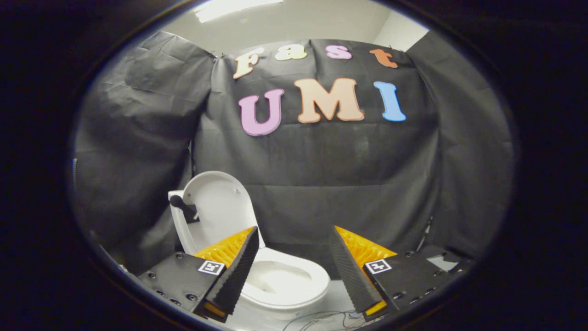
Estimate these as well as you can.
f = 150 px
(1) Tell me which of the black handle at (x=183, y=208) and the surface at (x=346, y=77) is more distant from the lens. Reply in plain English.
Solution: The surface at (x=346, y=77) is deeper.
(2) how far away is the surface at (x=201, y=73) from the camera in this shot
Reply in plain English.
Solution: Maybe 71.7 centimeters.
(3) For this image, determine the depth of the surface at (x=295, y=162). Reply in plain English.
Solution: Estimated at 78.1 centimeters.
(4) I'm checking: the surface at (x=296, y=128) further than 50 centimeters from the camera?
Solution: yes
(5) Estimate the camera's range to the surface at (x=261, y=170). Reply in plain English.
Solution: About 80.9 centimeters.
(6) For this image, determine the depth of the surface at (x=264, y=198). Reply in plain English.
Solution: I'd estimate 80.4 centimeters.
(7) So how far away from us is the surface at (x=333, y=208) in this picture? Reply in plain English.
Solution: It's roughly 75.4 centimeters from the lens.
